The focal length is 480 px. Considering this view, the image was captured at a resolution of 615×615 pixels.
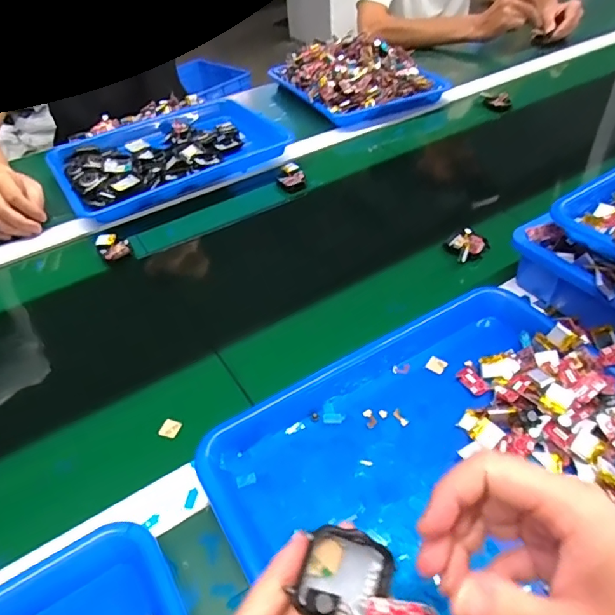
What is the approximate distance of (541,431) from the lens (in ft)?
1.22

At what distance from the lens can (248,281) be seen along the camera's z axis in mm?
1137

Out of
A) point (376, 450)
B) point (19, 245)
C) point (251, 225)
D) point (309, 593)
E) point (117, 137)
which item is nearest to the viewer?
point (309, 593)

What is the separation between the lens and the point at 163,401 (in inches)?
26.15

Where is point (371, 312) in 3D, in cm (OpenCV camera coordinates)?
(9.1, 0.7, 68.7)

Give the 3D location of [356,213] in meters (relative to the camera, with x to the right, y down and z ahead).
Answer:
(0.151, -0.292, 1.509)

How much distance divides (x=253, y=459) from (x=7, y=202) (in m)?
0.48

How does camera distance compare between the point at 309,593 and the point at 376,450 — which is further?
the point at 376,450

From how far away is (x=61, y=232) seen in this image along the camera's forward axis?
644 millimetres

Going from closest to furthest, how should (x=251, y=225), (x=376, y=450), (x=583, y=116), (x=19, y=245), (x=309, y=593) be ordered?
(x=309, y=593) < (x=376, y=450) < (x=19, y=245) < (x=251, y=225) < (x=583, y=116)

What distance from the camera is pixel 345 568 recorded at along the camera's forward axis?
221 mm

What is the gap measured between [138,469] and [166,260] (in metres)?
0.65

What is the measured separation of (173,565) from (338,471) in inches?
5.24

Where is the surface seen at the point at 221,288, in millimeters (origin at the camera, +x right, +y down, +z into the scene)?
(-210, -47, 1185)

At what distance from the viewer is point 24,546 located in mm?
566

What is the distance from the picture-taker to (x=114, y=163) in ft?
2.26

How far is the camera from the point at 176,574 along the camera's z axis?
1.084 feet

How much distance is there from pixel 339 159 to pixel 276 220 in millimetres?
243

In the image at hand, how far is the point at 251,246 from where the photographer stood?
1.09 m

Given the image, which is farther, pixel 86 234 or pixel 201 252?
pixel 201 252

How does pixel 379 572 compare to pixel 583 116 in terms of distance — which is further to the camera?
pixel 583 116

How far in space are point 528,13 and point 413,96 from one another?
1.231 feet

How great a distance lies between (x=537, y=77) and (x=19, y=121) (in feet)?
4.11
